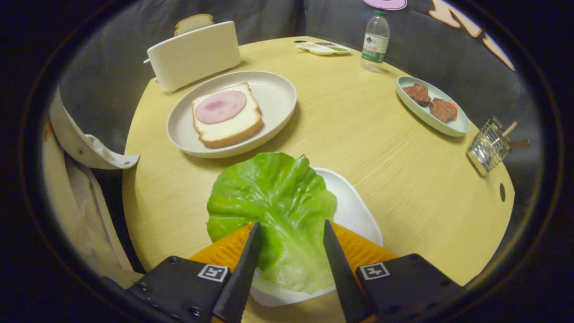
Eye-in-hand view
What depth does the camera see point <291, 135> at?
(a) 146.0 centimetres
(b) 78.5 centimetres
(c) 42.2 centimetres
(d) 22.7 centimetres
d

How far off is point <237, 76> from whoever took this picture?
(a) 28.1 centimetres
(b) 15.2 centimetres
a

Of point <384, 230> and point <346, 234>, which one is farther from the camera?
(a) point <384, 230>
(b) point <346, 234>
a

